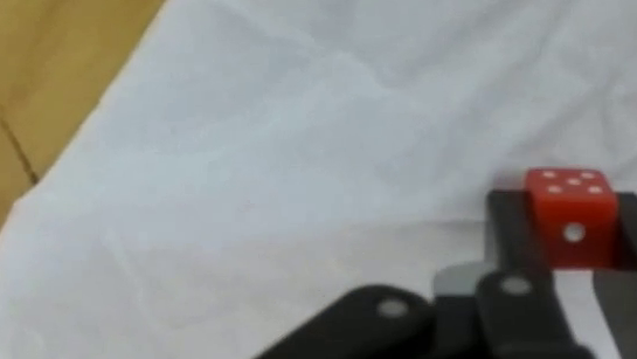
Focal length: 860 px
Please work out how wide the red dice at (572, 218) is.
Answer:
0.6 inches
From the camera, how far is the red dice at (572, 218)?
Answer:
6.1 inches
